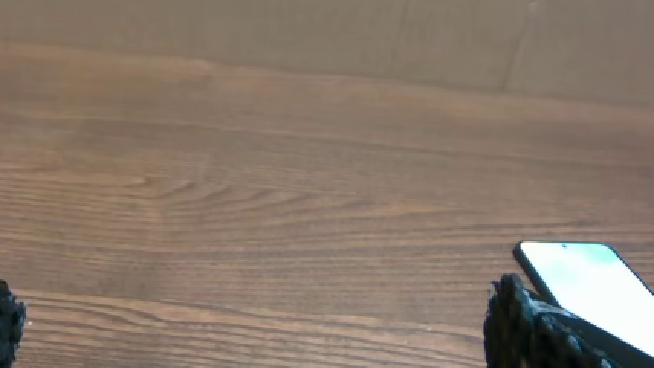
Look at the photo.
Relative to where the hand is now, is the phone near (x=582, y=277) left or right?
right

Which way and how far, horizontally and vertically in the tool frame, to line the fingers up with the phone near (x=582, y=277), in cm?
22.5 to the right, then 16.8 down

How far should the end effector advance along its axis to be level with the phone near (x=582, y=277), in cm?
19.2

